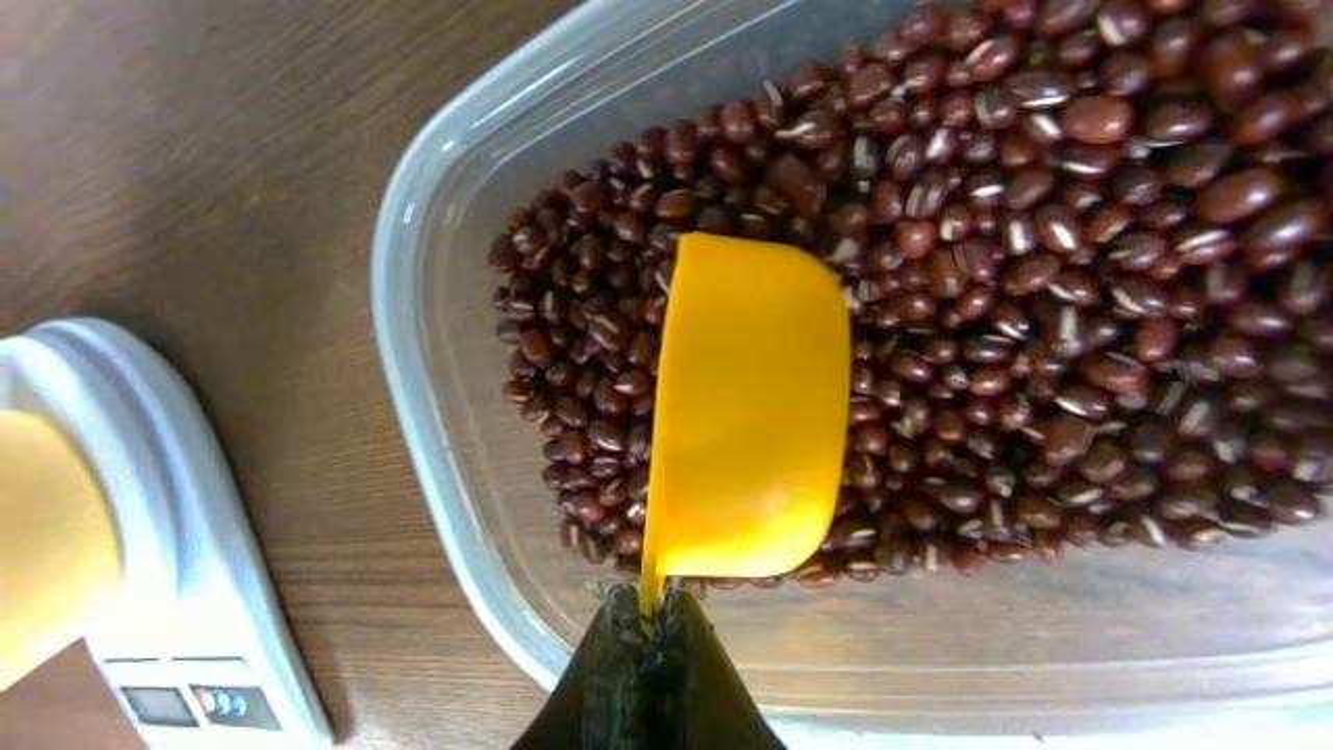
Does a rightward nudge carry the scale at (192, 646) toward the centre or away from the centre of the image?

toward the centre

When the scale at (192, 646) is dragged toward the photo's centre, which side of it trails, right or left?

left

